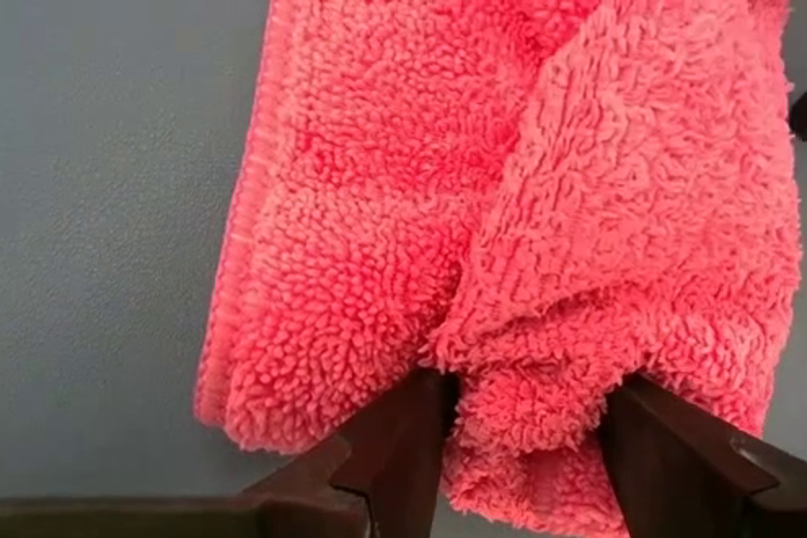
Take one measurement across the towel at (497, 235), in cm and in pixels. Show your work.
Physical size: about 10.1 cm
Edge pixels: (238, 184), (793, 295)
Apparent size = sqrt((793 - 238)^2 + (295 - 184)^2) = 566 px
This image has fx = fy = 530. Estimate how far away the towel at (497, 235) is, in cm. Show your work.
Distance from the camera = focal length * physical size / apparent size = 530 * 10.1 / 566 = 9.5 cm
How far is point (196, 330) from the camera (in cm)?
10.5
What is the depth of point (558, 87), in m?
0.088
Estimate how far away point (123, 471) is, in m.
0.105
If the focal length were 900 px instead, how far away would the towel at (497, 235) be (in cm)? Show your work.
Distance from the camera = focal length * physical size / apparent size = 900 * 10.1 / 566 = 16.1 cm
